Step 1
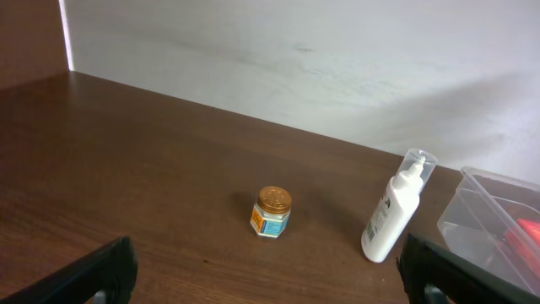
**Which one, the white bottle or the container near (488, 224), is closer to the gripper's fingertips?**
The white bottle.

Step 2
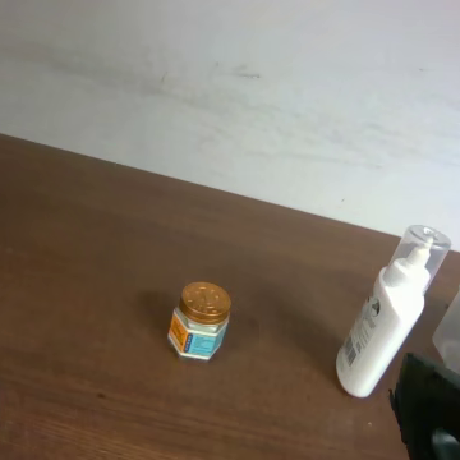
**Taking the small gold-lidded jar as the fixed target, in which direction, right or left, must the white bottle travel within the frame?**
Left.

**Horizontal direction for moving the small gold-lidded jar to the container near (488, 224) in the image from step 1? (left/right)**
Right.

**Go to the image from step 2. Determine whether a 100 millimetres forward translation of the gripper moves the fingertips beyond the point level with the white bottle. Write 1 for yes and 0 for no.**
0

